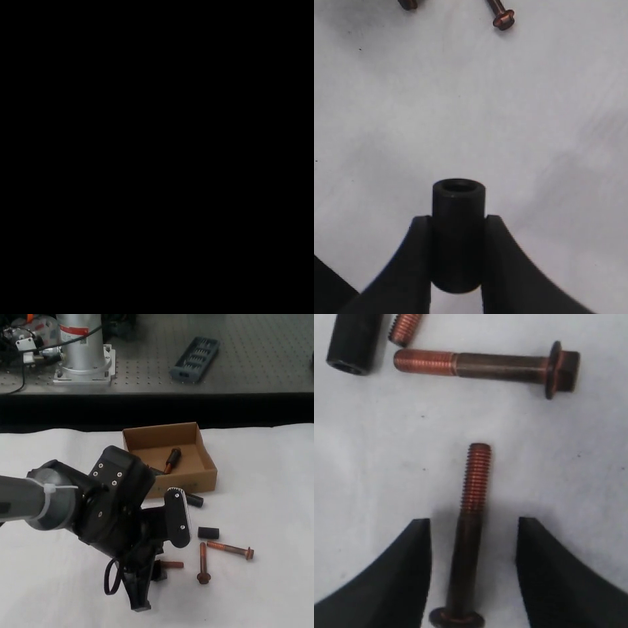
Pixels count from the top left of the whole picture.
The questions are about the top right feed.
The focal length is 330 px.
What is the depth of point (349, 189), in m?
0.290
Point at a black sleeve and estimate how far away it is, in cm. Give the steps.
Pixel: (458, 226)
Endpoints: (458, 179), (458, 293)
Apparent size = 293 - 179 = 114 px
Real size ≈ 3.8 cm
Depth = focal length · real size / apparent size = 330 · 3.8 / 114 = 11.0 cm
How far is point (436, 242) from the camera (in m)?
0.096
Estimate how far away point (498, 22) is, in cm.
28.9
